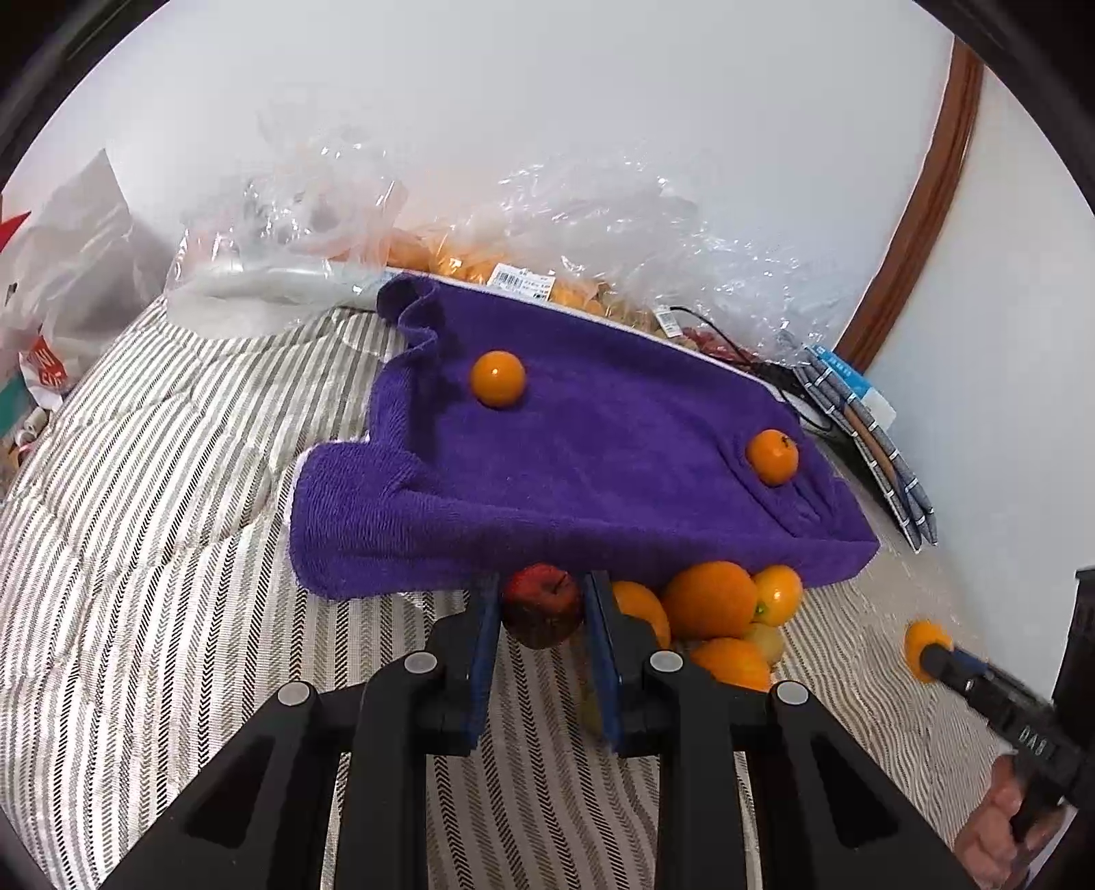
Q: The small orange seen at column 499, row 372 width?
a. 16 millimeters b. 31 millimeters
A: b. 31 millimeters
Q: Which of the purple towel and the barcode label seen at column 511, row 279 is at the greater distance from the camera?
a. the barcode label b. the purple towel
A: a. the barcode label
Q: Looking at this photo, what's the depth of the small orange seen at column 499, row 372?
a. 132 millimeters b. 384 millimeters c. 225 millimeters d. 655 millimeters
A: c. 225 millimeters
